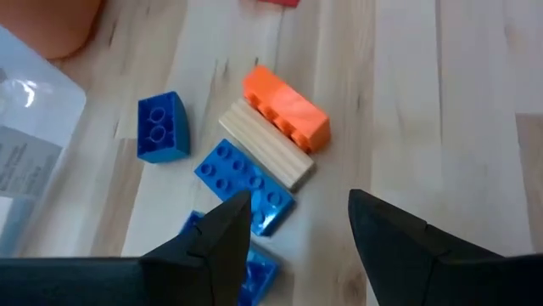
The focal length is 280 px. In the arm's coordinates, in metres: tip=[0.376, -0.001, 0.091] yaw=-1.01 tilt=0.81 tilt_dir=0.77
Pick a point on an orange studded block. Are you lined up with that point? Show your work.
Orange studded block: pixel (299, 118)
Where the gripper would land if lowered vertically: (316, 235)
Gap right in the image: about -0.003 m
Gap up in the image: about 0.066 m
Image right, in the arm's axes = (cos(yaw), sin(yaw)) = (cos(-1.01), sin(-1.01)) = (0.532, -0.847)
Image up, in the arm's axes = (-sin(yaw), cos(yaw)) = (0.847, 0.532)
Move = gap right * image right + gap up * image up = -0.003 * (0.532, -0.847) + 0.066 * (0.847, 0.532) = (0.054, 0.038) m
Target = tip + move = (0.376, -0.001) + (0.054, 0.038) = (0.430, 0.037) m
Distance to move = sqrt(0.054^2 + 0.038^2) = 0.066 m
Lined up (within 0.02 m)? 0.066 >= 0.02, so no
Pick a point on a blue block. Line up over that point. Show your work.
Blue block: pixel (163, 123)
Where the gripper would land if lowered vertically: (316, 235)
Gap right in the image: about -0.107 m
Gap up in the image: about 0.081 m
Image right, in the arm's axes = (cos(yaw), sin(yaw)) = (cos(-1.01), sin(-1.01)) = (0.532, -0.847)
Image up, in the arm's axes = (-sin(yaw), cos(yaw)) = (0.847, 0.532)
Move = gap right * image right + gap up * image up = -0.107 * (0.532, -0.847) + 0.081 * (0.847, 0.532) = (0.012, 0.134) m
Target = tip + move = (0.376, -0.001) + (0.012, 0.134) = (0.388, 0.133) m
Distance to move = sqrt(0.012^2 + 0.134^2) = 0.135 m
Lined up before the move (within 0.02 m)? 0.135 >= 0.02, so no
